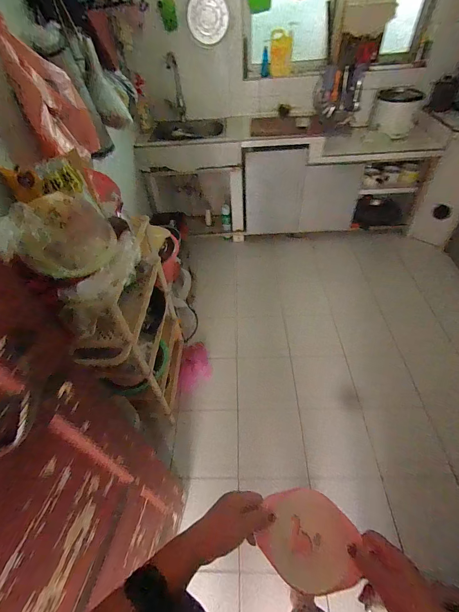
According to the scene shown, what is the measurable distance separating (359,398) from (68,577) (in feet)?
4.330

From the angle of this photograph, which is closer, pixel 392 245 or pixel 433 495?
pixel 433 495

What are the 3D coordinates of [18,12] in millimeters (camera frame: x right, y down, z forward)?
(-621, -864, 873)

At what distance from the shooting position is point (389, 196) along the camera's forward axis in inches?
82.79

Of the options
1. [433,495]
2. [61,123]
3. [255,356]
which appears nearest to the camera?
[61,123]

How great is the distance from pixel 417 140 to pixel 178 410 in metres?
2.156

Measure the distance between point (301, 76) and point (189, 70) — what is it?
2.340ft

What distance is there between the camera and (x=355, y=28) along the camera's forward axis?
166.1 centimetres

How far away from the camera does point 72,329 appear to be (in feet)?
3.017

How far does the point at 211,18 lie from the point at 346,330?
76.47 inches

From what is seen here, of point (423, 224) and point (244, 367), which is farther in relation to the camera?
point (423, 224)

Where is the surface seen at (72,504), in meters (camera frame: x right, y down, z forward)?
(-0.274, 0.345, 0.516)

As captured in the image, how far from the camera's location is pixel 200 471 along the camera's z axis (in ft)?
4.328

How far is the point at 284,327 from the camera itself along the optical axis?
1.750m

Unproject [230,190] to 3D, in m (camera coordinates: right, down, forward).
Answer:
(0.010, -0.809, 2.066)

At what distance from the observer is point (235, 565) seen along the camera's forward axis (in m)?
1.063

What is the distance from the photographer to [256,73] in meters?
1.908

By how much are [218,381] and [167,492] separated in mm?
626

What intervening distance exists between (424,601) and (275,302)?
1.625 meters

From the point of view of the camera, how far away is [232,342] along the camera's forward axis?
169.1 centimetres

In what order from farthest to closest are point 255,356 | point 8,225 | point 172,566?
1. point 255,356
2. point 8,225
3. point 172,566

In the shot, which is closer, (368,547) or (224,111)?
(368,547)

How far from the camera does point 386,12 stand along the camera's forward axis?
1.655m
